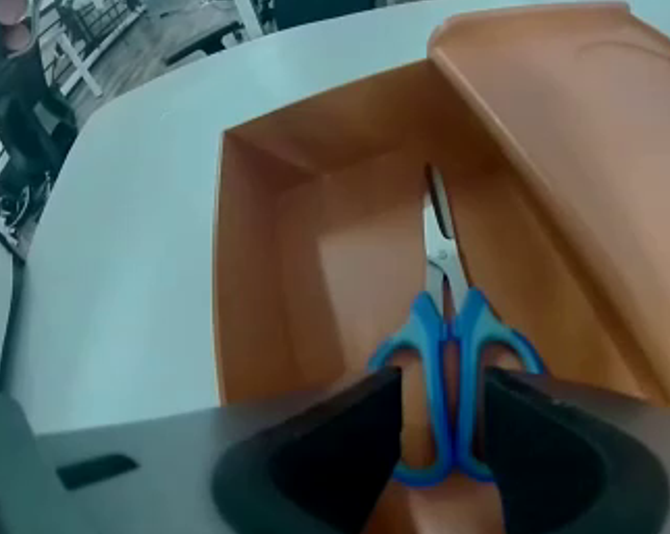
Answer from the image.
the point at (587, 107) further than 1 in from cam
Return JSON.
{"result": true}
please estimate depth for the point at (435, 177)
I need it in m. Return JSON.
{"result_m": 0.165}
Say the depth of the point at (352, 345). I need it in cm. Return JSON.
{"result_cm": 14.8}
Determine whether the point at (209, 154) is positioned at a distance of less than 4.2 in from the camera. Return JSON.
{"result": false}
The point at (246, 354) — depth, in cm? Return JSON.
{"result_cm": 12.0}
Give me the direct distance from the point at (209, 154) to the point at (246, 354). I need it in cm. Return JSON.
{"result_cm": 18.8}
